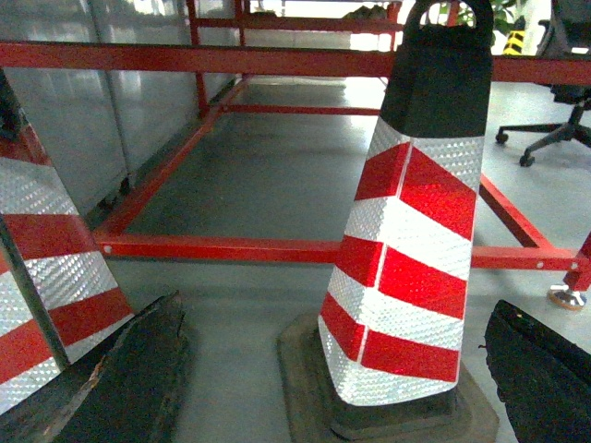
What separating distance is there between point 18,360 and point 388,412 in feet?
1.683

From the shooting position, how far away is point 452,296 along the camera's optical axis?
0.516 meters

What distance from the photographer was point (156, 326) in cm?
8.7

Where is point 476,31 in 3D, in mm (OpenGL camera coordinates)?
(180, 207, -386)

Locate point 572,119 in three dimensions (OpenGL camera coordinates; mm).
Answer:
(1224, 508, -1697)

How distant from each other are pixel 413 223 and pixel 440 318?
16.6 centimetres

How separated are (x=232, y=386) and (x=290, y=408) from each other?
12.3cm

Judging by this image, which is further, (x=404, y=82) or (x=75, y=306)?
(x=75, y=306)

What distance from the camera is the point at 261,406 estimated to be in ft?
2.170

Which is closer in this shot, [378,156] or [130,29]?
[378,156]

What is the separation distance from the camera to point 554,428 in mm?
75

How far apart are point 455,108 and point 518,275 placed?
30.20 inches

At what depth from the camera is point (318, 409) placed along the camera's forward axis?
63.8 centimetres

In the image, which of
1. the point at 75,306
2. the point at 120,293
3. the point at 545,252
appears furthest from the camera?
the point at 545,252

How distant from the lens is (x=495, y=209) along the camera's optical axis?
1084 millimetres

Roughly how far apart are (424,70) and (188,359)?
63.0 centimetres

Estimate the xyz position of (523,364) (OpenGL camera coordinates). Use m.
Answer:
(0.050, -0.031, -0.085)

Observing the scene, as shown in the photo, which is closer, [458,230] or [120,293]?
[458,230]

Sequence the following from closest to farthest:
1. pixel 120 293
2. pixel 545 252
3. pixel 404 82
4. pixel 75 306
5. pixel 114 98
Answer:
1. pixel 404 82
2. pixel 75 306
3. pixel 120 293
4. pixel 545 252
5. pixel 114 98

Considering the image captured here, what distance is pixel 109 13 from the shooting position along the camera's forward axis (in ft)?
3.480

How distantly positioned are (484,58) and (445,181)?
0.135 metres

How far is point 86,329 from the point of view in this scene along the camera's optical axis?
1.664 feet

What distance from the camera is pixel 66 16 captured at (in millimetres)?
895
